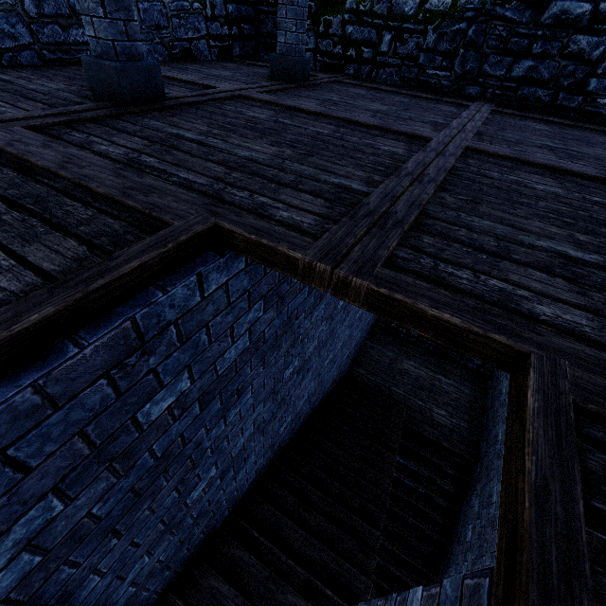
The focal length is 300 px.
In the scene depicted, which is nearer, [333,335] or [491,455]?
[333,335]

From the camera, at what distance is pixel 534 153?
11.0ft

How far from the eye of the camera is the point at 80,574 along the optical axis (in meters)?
1.68

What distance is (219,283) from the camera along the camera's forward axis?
5.57 ft

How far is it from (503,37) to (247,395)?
7.53m

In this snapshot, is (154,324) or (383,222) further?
(383,222)

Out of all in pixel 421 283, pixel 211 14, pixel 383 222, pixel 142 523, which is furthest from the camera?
pixel 211 14

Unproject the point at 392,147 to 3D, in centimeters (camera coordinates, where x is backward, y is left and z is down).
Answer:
(-302, -89, -155)

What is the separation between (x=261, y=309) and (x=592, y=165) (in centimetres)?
381

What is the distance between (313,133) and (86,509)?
345 cm

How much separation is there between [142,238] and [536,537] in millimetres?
1734

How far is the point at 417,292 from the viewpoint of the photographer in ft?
4.25

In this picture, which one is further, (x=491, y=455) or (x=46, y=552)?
(x=491, y=455)

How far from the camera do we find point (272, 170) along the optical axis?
226 centimetres

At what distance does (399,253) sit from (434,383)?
9.05 metres

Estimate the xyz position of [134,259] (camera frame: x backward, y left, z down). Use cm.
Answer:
(-128, 71, -18)

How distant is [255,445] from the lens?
3.72 m

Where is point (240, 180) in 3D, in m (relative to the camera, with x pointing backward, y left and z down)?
(-2.08, 0.43, -0.84)

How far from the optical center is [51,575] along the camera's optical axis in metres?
1.47

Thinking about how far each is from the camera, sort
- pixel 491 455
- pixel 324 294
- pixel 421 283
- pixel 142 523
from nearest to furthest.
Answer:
pixel 421 283
pixel 142 523
pixel 324 294
pixel 491 455

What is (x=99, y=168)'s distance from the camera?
76.2 inches

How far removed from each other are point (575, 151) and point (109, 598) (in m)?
6.12

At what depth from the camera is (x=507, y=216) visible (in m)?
2.04
